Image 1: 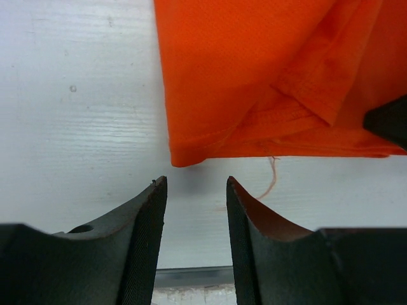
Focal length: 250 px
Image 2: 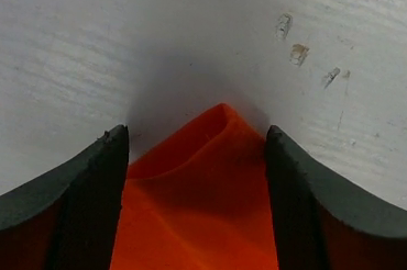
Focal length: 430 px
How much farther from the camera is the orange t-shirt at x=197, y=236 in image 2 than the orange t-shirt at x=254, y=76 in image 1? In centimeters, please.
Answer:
3.1 cm
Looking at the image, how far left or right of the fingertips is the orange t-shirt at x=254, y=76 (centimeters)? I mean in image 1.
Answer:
3.2 cm to the right
